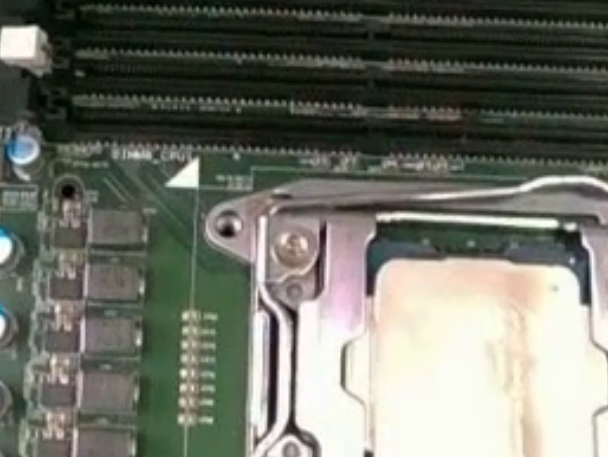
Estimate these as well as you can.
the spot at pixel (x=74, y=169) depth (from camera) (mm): 185
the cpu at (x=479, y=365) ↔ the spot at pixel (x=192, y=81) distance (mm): 78
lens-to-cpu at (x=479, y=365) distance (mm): 176
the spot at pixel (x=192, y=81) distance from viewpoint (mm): 188
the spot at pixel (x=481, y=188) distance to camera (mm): 188
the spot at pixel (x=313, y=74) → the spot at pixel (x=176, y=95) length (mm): 28
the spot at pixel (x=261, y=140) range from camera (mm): 188
